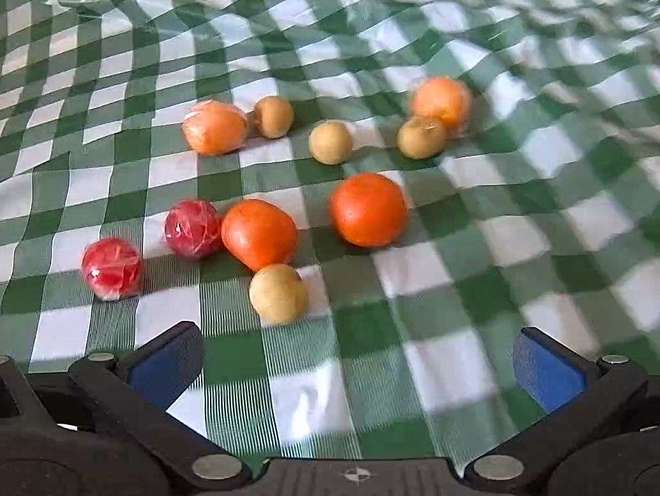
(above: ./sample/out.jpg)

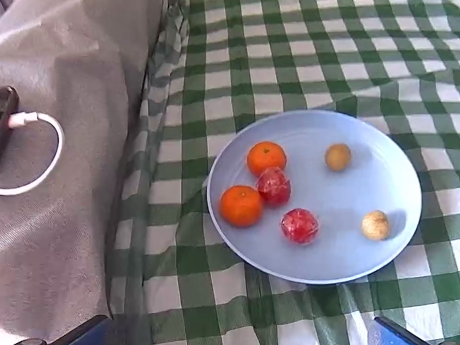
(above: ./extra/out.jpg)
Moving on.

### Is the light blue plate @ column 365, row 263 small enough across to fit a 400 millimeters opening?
yes

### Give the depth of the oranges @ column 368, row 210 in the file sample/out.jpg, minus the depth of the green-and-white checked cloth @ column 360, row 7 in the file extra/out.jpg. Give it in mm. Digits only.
-306

